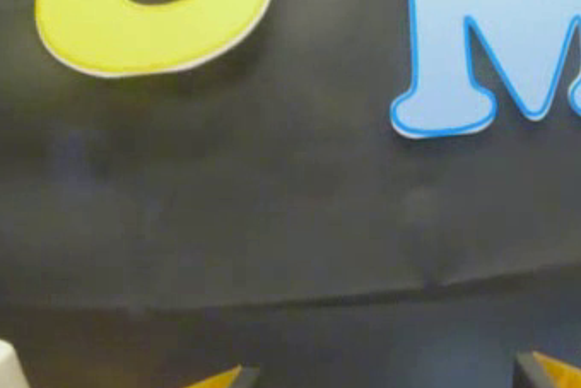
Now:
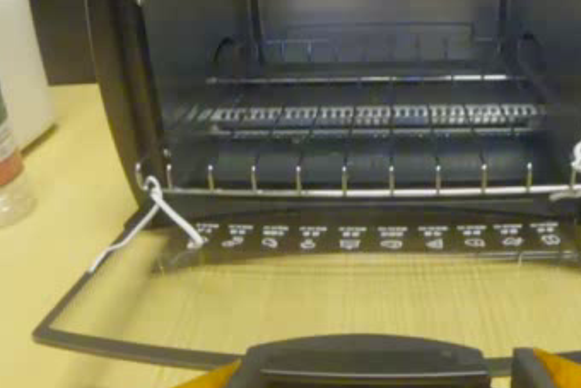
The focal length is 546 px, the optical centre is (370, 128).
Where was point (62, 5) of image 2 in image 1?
[46, 335]
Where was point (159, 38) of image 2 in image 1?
out of view
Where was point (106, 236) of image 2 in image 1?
out of view
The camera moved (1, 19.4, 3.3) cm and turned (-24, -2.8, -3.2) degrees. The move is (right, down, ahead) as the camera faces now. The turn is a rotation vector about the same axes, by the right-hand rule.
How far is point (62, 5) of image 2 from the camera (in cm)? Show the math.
In image 1: (46, 335)
Lens distortion: too large to triangulate
Depth by eye ≈ 59.4 cm
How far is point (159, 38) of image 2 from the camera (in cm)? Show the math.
In image 1: out of view, so can't triangulate
Depth by eye ≈ 30.7 cm
